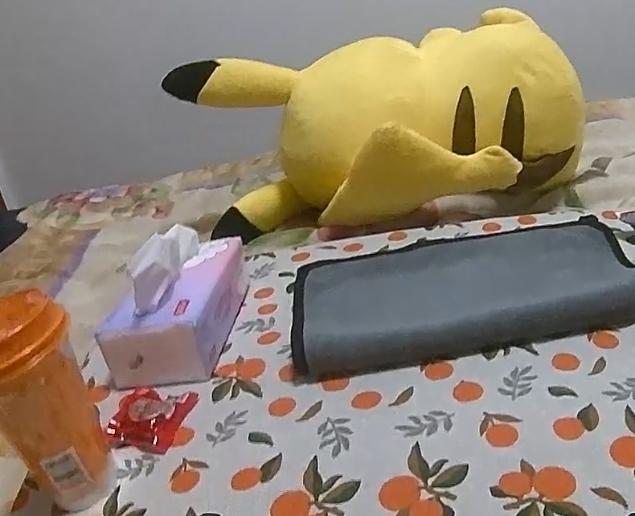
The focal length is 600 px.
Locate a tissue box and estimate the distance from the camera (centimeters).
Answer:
(174, 315), 45.0 centimeters

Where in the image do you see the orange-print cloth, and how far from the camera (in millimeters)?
[504,460], 321 millimeters

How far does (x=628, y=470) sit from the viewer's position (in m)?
0.290

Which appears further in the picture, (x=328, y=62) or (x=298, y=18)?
(x=298, y=18)

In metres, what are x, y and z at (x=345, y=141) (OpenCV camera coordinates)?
(0.028, -0.134, 0.677)

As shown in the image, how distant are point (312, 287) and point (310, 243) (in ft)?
0.587

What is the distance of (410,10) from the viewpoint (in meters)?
1.619

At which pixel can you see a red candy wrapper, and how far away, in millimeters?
(150, 419), 409 millimeters

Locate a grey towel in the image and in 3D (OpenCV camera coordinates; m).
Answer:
(472, 299), at (0.121, 0.032, 0.461)

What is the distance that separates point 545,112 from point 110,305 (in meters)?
0.551

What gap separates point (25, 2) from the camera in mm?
1610

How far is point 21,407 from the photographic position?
31.4 cm

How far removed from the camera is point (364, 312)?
0.474 metres

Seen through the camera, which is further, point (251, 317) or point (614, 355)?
point (251, 317)

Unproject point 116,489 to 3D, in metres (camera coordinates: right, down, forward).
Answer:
(-0.142, 0.147, 0.368)

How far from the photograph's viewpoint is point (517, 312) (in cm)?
42.3

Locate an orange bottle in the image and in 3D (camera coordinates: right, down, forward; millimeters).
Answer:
(30,395), at (-170, 70, 315)

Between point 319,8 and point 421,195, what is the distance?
1.179m

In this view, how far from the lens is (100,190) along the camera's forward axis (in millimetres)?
1048

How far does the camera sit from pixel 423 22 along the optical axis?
5.362ft

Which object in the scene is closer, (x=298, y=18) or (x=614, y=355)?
(x=614, y=355)

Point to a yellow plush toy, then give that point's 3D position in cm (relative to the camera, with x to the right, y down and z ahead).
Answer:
[432, 122], at (12.8, -16.1, 68.3)

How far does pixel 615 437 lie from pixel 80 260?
702 millimetres
